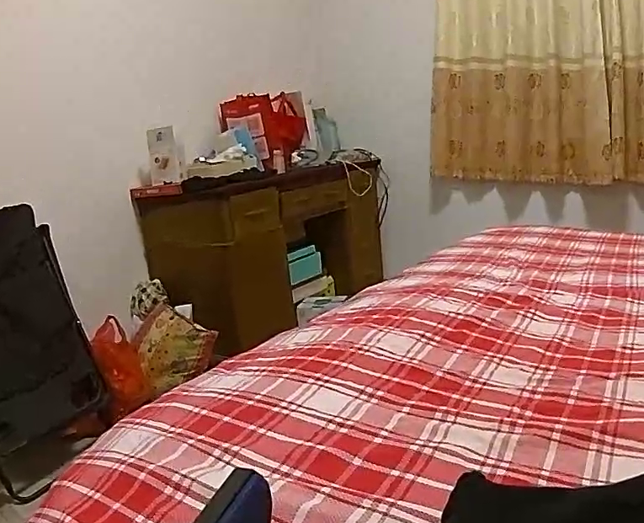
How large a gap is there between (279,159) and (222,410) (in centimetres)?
198.1

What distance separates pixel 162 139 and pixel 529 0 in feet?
5.804

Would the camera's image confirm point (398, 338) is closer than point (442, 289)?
Yes

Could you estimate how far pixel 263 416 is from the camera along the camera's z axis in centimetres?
53.6

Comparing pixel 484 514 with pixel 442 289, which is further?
pixel 442 289

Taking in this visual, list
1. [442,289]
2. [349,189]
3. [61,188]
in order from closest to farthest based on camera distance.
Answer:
[442,289], [61,188], [349,189]

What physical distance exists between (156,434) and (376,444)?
24.1 cm

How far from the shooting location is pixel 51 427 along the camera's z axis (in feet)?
5.031

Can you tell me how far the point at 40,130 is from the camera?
5.994 feet

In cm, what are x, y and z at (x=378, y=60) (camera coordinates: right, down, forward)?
(25.7, -111.0, 270.3)

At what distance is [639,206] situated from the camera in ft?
6.776

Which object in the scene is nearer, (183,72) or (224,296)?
(224,296)

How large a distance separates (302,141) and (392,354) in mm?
2204

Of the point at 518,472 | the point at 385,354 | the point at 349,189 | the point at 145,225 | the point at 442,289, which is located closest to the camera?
the point at 518,472

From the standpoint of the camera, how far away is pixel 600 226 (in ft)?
7.205

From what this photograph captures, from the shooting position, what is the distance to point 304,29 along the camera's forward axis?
2.937m

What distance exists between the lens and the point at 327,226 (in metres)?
2.618

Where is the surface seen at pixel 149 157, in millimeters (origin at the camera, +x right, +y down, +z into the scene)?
(-798, -476, 2234)

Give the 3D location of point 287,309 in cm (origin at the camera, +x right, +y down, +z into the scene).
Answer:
(-14.8, 19.9, 219.4)

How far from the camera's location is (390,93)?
2702mm

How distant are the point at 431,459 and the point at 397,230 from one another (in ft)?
8.018

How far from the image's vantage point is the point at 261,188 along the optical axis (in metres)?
2.076

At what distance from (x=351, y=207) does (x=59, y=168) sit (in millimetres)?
1421
